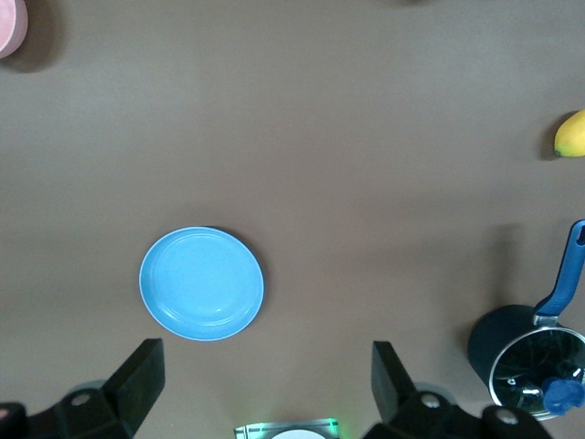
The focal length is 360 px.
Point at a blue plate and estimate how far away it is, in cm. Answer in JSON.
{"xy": [202, 283], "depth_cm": 58.3}
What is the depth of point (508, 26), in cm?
49.8
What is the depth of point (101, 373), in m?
0.63
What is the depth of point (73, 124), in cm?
52.0
